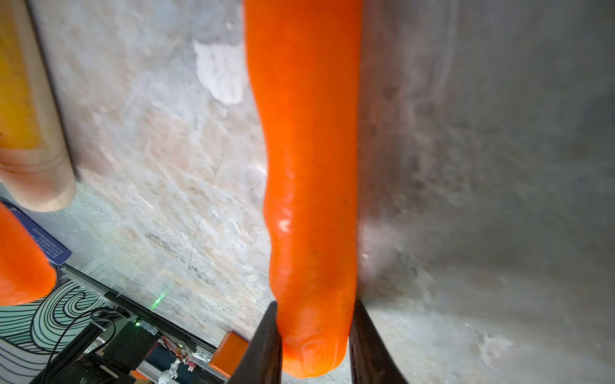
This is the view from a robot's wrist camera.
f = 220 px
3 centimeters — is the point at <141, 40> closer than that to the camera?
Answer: No
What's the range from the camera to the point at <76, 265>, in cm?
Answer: 40.1 centimeters
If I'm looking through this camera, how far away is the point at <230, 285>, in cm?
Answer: 14.7 centimeters
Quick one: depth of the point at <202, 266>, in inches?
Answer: 5.7 inches
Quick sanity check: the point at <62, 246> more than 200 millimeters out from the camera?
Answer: Yes
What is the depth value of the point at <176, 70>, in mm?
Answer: 59 millimeters
